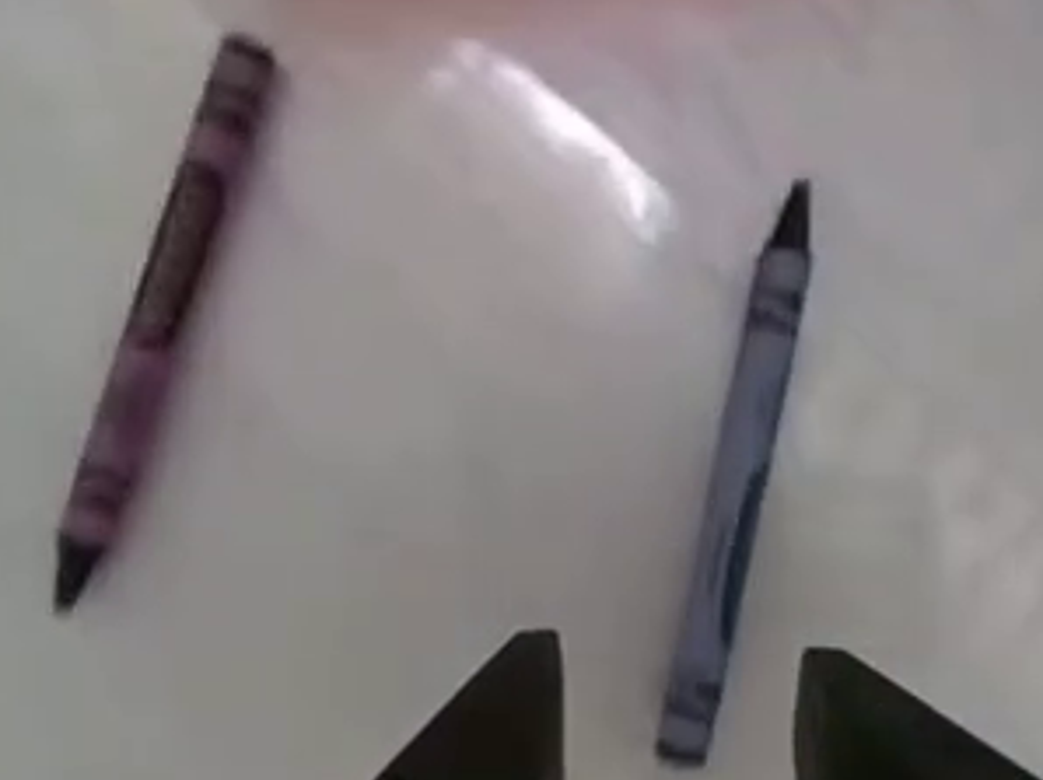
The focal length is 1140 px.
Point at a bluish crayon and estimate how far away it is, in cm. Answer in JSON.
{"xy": [733, 470], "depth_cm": 17.0}
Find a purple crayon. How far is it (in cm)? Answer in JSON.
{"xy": [162, 309], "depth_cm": 17.1}
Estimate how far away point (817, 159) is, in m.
0.170
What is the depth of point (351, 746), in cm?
17.8
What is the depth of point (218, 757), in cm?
17.9
